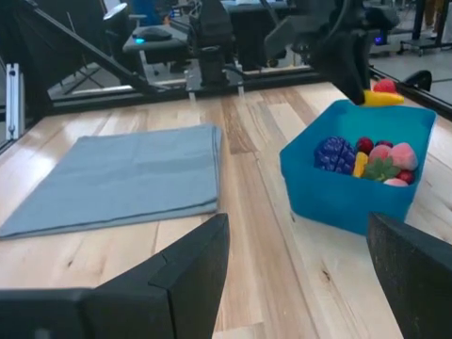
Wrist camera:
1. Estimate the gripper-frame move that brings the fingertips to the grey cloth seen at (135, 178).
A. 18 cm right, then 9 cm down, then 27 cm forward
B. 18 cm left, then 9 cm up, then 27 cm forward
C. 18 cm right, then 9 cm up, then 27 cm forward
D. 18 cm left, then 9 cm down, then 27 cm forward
D
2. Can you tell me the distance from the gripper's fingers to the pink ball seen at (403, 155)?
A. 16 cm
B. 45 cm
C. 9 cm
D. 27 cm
D
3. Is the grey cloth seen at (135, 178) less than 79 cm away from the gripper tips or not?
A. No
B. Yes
B
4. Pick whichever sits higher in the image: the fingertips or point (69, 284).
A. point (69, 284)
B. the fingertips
B
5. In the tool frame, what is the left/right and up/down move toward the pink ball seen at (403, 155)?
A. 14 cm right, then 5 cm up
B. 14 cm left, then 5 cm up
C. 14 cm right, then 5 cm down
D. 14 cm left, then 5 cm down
C
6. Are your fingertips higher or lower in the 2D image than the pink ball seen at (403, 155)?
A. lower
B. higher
A
